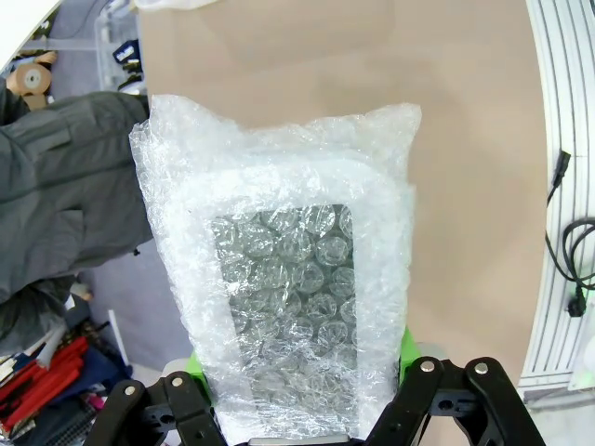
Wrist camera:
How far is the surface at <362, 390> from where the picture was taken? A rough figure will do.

110 mm

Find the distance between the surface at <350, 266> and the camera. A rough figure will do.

97 mm

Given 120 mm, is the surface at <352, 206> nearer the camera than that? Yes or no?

Yes

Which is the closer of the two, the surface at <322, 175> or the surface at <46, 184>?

The surface at <322, 175>

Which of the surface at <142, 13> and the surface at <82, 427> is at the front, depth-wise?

The surface at <142, 13>

